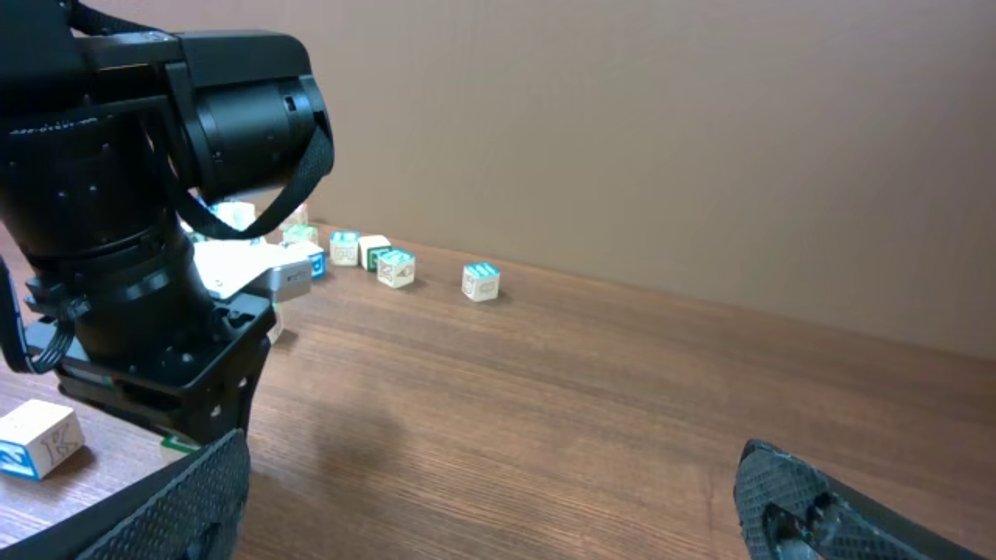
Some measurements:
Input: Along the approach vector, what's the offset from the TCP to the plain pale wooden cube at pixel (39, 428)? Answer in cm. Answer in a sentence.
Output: Depth-wise, along the approach, the plain pale wooden cube at pixel (39, 428) lies in front of the fingers by 15.2 cm.
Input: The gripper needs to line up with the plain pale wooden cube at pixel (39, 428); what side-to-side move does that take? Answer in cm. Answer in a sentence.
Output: Lining my fingers up with the plain pale wooden cube at pixel (39, 428) takes a sideways move of 26.1 cm left.
